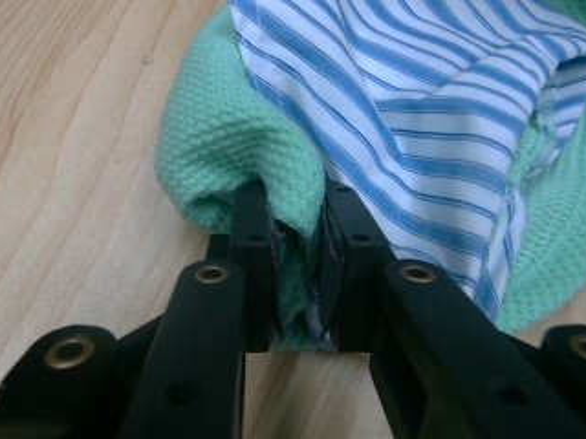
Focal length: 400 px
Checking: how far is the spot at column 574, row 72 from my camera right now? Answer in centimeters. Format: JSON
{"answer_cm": 14.0}
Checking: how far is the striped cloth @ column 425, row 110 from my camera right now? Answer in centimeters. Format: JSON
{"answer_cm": 11.9}
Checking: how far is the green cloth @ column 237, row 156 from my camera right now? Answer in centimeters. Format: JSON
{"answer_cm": 9.6}
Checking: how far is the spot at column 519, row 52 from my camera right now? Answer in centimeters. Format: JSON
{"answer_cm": 13.0}
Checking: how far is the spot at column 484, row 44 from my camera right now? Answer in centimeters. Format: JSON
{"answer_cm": 14.7}
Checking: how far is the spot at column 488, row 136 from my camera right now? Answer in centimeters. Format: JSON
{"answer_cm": 10.6}
